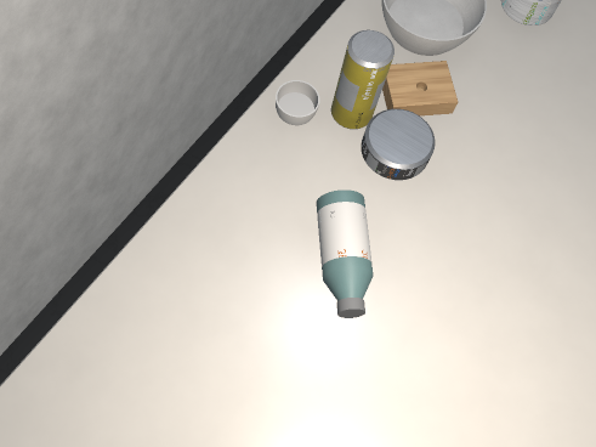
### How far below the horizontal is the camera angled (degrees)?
63

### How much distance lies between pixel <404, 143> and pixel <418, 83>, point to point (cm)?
10

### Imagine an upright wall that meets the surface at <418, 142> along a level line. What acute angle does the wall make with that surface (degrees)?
90

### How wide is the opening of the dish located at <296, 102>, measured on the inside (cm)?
5

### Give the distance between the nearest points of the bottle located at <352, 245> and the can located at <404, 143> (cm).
5

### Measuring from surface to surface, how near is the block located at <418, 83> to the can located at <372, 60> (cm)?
2

